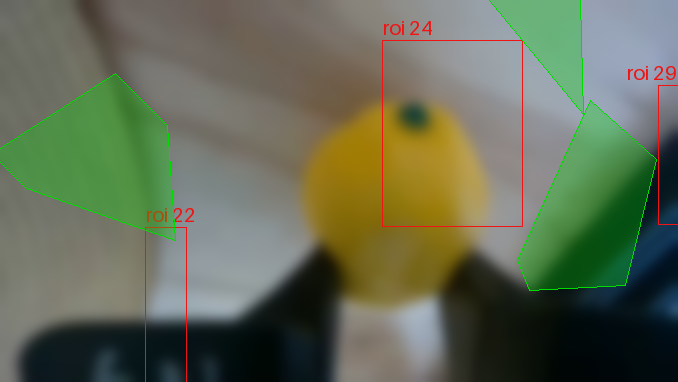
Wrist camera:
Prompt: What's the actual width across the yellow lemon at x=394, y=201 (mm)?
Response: about 44 mm

